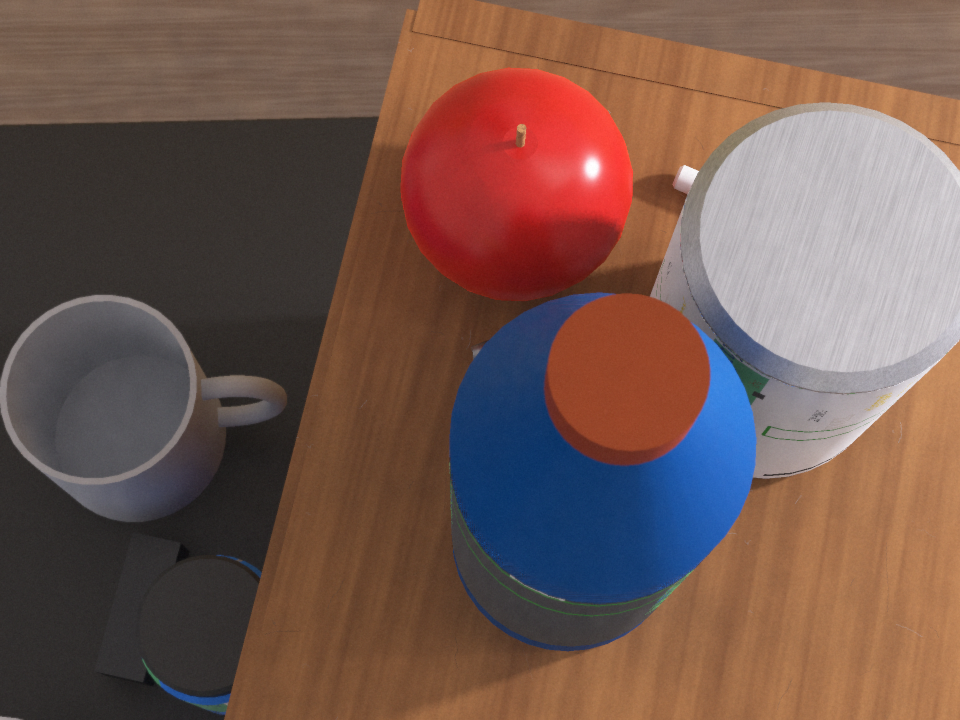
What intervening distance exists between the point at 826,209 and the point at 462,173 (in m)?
0.105

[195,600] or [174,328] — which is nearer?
[195,600]

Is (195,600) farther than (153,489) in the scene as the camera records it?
No

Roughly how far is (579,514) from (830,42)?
31.16 inches

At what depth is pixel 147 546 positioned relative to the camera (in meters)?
0.798

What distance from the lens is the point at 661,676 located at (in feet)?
1.542

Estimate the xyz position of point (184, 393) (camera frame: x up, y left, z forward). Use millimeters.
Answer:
(-17, 152, 843)

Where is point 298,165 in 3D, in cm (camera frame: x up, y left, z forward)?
(10.5, 9.8, 88.1)

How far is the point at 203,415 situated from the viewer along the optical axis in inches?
30.33

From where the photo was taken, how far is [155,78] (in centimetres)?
107.8

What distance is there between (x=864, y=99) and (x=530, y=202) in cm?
13.7

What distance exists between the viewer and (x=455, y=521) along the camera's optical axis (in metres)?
0.403

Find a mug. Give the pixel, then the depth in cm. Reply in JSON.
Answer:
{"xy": [122, 407], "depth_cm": 84.0}

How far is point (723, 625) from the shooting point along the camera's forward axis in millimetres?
474

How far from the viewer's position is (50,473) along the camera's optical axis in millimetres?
735

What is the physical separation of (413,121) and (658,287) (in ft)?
0.384

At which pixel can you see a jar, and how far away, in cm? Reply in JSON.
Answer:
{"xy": [197, 627], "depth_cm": 70.5}

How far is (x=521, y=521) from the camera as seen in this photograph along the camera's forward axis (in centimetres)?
33.9
